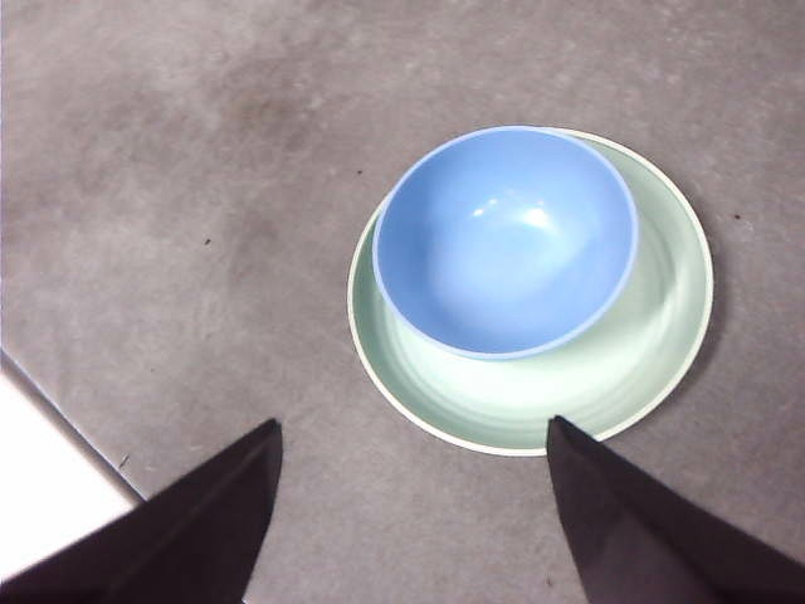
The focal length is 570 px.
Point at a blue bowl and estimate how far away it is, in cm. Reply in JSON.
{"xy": [505, 246], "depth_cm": 35.6}
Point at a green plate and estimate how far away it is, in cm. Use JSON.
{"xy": [613, 374], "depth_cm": 30.7}
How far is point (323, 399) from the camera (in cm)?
34.7
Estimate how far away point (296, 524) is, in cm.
32.1
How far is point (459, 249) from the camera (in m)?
0.357
